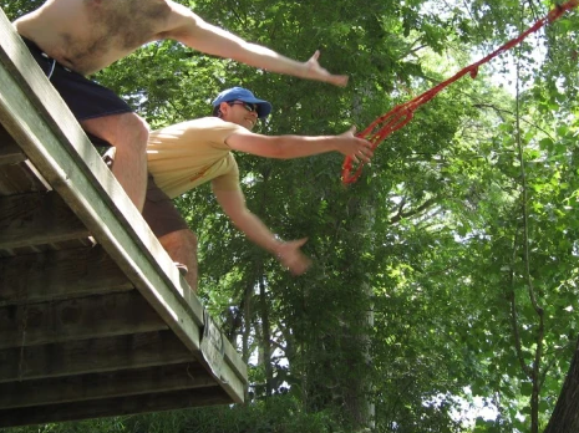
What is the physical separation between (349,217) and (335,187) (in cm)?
59

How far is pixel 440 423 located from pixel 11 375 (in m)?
5.32

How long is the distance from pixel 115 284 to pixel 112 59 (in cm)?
100

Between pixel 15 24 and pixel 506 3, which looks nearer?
pixel 15 24

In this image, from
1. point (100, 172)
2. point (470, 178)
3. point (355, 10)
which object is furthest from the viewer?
point (470, 178)

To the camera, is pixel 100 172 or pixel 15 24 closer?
pixel 100 172

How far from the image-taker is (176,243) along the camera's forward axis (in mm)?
5078

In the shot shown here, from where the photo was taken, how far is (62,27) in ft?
13.7

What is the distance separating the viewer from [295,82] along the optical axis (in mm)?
8978

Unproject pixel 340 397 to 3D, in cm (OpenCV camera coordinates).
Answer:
(48, 170, 956)

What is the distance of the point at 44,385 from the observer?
17.2ft

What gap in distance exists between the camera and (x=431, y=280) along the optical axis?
10177 millimetres

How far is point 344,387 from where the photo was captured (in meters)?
9.56

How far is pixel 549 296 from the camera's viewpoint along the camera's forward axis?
8116mm

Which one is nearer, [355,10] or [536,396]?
[536,396]

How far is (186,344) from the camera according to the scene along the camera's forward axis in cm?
443

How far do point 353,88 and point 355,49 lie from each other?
42 cm

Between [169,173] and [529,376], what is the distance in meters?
4.02

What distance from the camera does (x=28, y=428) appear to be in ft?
24.7

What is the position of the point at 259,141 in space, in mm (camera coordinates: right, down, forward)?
(-139, -350, 4707)

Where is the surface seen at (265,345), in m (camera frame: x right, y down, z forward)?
(-0.22, 1.21, 9.60)

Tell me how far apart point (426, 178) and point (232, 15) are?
2.58 meters

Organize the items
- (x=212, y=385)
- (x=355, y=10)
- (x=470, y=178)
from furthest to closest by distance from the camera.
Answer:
(x=470, y=178) → (x=355, y=10) → (x=212, y=385)
